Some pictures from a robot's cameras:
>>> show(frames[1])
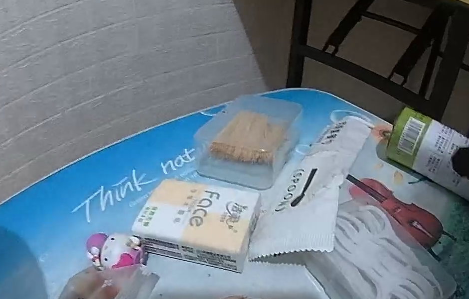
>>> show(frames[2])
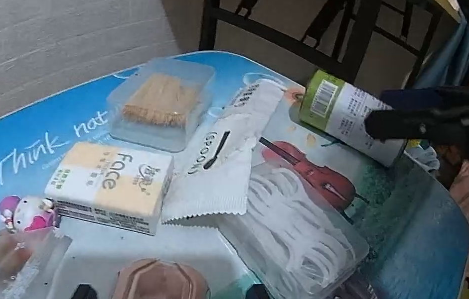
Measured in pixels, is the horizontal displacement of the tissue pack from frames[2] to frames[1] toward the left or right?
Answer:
right
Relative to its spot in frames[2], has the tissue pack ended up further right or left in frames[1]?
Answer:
right
